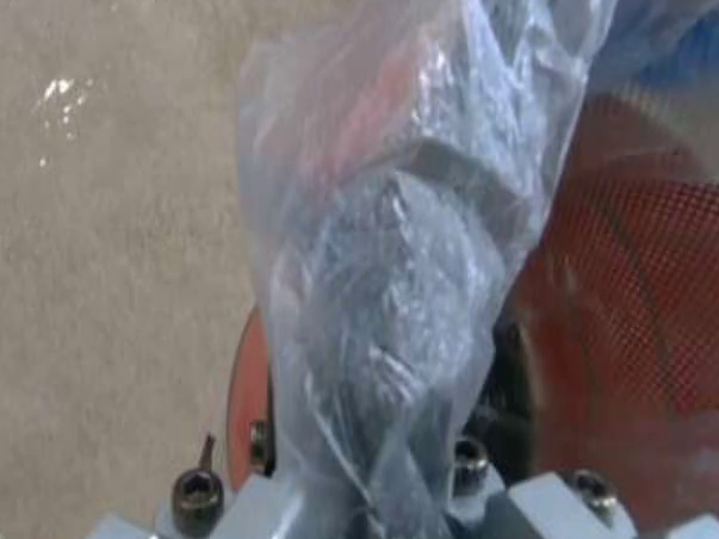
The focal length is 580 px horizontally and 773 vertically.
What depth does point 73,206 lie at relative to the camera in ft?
1.495

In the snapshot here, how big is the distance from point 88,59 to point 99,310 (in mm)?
183

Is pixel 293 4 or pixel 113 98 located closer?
pixel 113 98

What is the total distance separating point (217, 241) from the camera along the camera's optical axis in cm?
51.4

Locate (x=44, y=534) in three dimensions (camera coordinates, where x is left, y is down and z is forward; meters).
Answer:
(0.218, 0.138, 0.374)

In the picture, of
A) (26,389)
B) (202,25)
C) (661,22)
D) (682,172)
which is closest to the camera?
(661,22)

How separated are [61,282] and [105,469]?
115 mm

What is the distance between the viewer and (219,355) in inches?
18.96

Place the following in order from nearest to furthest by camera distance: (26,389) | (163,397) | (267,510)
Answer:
1. (267,510)
2. (26,389)
3. (163,397)

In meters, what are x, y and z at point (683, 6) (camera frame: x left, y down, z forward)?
(-0.069, -0.042, 0.137)

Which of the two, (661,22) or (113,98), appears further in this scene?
(113,98)

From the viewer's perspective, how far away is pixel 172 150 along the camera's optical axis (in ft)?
1.707

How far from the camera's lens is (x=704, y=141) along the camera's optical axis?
18.5cm

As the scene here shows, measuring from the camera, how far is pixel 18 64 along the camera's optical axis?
47.2 centimetres

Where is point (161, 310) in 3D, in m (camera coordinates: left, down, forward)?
(0.164, 0.025, 0.467)

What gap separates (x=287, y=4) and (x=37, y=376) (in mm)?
402

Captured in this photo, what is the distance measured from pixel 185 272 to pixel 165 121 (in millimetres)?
115

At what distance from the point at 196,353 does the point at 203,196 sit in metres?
0.114

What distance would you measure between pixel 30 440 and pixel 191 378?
12.5 cm

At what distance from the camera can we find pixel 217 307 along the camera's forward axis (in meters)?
0.494

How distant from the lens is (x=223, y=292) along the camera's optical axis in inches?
19.74

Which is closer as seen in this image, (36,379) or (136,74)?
(36,379)

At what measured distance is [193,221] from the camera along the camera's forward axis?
508 millimetres
